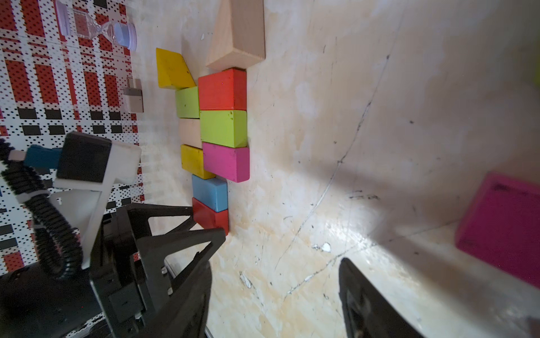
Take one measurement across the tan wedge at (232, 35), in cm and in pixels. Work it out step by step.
Actual size ≈ 3.7 cm
Edges: (213, 35), (264, 35)
Size in the image = 264 − 213 = 51 px
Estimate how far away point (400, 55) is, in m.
0.088
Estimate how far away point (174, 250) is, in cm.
16.1
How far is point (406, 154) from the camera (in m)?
0.091
